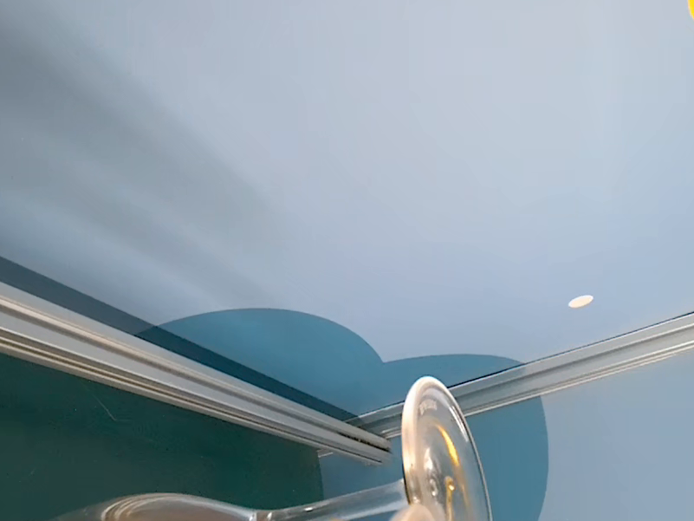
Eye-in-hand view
Input: If I'm looking through this camera, how far away is the point at (472,338) in centimeters?
Output: 63.3 cm
Input: If I'm looking through this camera, how far away is the point at (689,245) in centimeters?
Output: 50.7 cm
Input: If I'm looking through this camera, how far away is the point at (443,275) in centimeters?
Output: 49.6 cm
Input: If I'm looking through this camera, how far away is the point at (655,266) in centimeters?
Output: 53.4 cm
